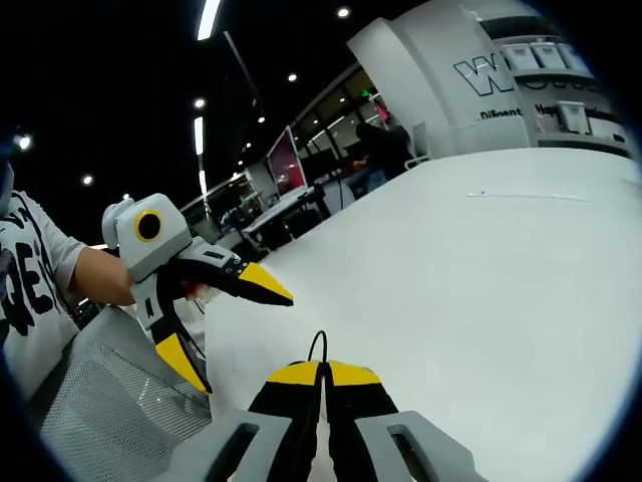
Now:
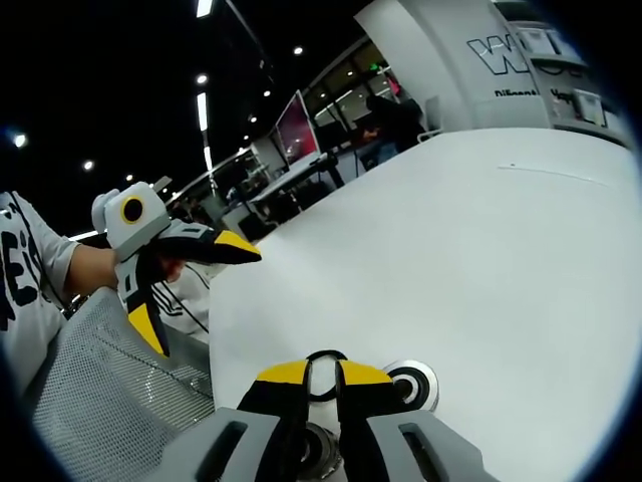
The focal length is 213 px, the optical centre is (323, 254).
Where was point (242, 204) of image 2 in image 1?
[235, 230]
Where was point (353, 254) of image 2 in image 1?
[332, 283]
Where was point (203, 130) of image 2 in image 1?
[198, 154]
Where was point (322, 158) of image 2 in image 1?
[309, 191]
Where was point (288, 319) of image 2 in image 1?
[275, 337]
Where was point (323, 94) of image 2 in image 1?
[316, 121]
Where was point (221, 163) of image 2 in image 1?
[215, 187]
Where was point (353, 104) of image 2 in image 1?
[345, 131]
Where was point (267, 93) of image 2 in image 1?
[261, 120]
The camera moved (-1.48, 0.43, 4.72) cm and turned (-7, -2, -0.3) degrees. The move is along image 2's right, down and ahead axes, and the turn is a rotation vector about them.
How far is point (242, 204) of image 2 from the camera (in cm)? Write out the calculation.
In image 1: (235, 230)
Lens distortion: small
Corrected for the turn = (235, 230) rotated by (7, 2, 0.3) degrees = (242, 203)
Disparity in y = 203 - 204 = -1 px, too small to triangulate
Estimated depth ≈ 321.0 cm
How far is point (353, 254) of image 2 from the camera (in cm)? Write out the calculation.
In image 1: (332, 283)
Lens distortion: small
Corrected for the turn = (332, 283) rotated by (7, 2, 0.3) degrees = (339, 257)
Disparity in x = 339 - 353 = -14 px
Pixels from centre = 339 - 323 = 16 px
Depth = (focal length · move right - pixels from centre · move ahead) / disparity = (213 · (-1.48) - 16 · 4.72) / (-14) = (-315.24 - 75.52) / (-14) = -390.76 / (-14) = 27.9 cm
